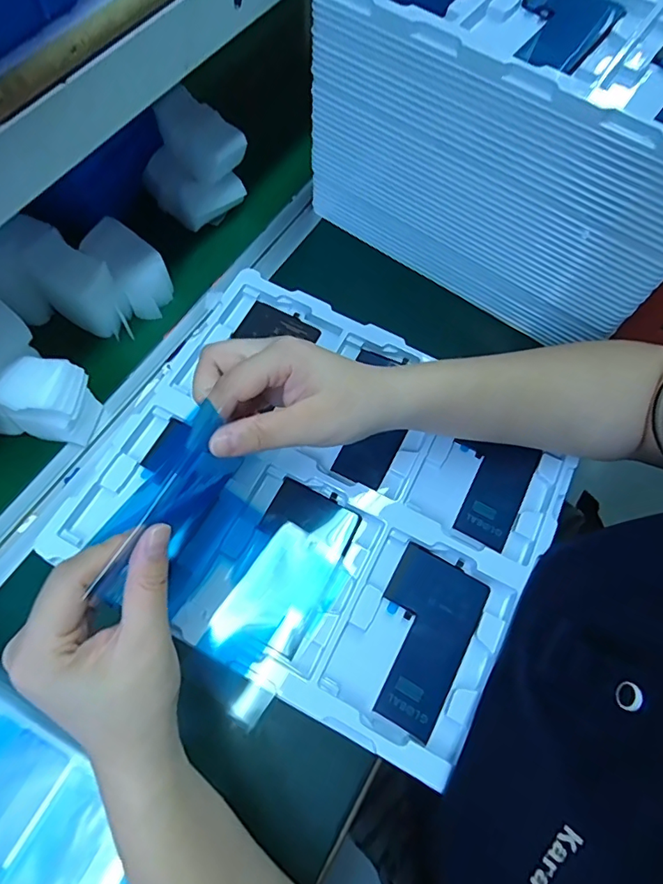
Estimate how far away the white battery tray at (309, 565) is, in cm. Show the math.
Opposite edges: (72, 475), (478, 699)
Actual span ≈ 34.7 cm
Span in the image = √((478 − 72)² + (699 − 475)²) = 464 px
Focal length ≈ 490 px
Depth = focal length × actual span / span in the image = 490 × 34.7 / 464 = 36.6 cm
